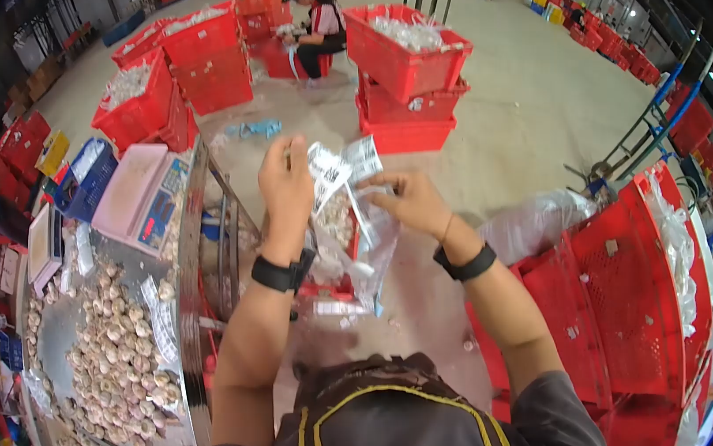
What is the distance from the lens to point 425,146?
187.1 cm

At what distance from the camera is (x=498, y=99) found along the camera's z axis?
2432 mm

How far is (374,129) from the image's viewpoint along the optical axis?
159.3cm

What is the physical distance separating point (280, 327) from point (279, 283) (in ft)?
0.196

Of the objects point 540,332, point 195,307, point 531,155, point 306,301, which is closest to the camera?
point 540,332

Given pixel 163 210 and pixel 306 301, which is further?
pixel 306 301

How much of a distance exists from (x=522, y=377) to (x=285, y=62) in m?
2.560

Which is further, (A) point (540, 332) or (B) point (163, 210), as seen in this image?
(B) point (163, 210)

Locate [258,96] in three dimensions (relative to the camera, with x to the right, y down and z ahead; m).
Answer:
(-0.870, -1.138, 2.129)

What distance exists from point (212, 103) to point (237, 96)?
0.257m

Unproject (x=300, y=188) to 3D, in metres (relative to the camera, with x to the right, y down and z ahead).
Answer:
(-0.064, -0.039, 0.307)

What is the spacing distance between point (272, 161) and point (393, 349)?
1.286 m

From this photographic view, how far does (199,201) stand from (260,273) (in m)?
0.625

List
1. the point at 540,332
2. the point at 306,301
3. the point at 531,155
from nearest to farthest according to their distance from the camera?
1. the point at 540,332
2. the point at 306,301
3. the point at 531,155

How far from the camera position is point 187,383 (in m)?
0.500

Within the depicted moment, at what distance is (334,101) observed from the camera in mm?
2153

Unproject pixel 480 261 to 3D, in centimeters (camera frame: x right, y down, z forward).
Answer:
(15.3, 4.7, 30.9)

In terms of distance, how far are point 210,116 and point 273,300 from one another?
2.207 meters

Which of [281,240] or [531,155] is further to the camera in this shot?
[531,155]

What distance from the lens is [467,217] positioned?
1.645 metres

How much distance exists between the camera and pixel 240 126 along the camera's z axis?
6.117 ft

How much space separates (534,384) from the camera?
8.83 inches

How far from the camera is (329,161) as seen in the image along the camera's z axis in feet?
1.060
